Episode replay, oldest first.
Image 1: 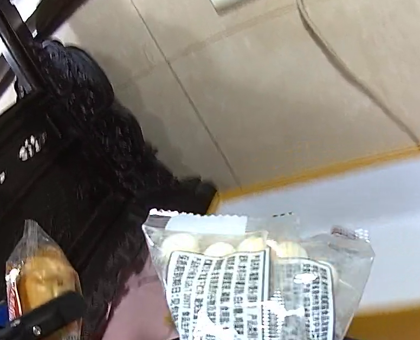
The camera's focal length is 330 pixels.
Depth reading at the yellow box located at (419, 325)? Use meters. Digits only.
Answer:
0.225
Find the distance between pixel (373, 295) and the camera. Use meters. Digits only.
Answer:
0.355
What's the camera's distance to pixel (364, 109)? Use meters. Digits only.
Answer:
0.479
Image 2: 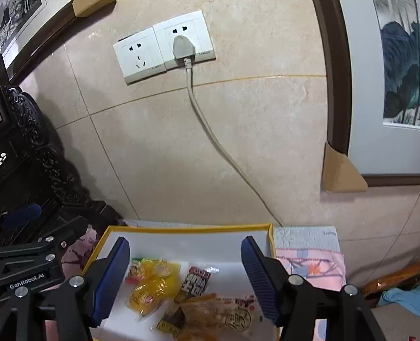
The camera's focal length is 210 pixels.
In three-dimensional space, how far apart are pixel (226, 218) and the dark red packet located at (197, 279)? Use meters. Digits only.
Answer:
0.173
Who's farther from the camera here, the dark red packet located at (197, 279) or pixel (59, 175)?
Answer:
pixel (59, 175)
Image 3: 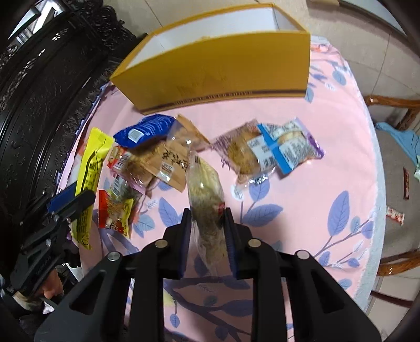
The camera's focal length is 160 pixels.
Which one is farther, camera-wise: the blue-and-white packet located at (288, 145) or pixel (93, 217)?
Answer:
pixel (93, 217)
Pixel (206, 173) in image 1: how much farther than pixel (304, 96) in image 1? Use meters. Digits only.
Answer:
0.188
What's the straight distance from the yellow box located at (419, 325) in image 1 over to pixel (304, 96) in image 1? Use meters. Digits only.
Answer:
0.381
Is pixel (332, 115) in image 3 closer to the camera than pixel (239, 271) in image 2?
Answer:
Yes
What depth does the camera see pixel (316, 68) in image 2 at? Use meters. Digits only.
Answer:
0.261
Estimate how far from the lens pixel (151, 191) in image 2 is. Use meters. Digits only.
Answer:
0.485
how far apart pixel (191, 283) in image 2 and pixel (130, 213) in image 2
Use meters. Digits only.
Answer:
0.306
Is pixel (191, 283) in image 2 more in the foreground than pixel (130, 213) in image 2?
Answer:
Yes
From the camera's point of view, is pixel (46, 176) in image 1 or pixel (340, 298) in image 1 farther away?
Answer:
pixel (46, 176) in image 1
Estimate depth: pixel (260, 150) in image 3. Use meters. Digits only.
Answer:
0.179
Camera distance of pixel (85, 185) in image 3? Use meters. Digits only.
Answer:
0.126
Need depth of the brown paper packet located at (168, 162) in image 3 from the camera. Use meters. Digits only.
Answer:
0.213
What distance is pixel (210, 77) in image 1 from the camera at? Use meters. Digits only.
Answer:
0.554
